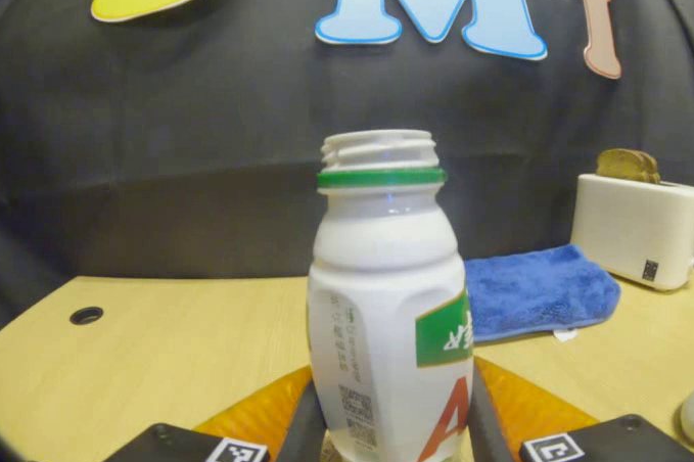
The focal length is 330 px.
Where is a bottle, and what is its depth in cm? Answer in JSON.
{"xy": [389, 323], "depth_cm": 8.3}
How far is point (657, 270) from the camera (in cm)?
35.8
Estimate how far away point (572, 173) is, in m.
0.518
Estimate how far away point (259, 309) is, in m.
0.378
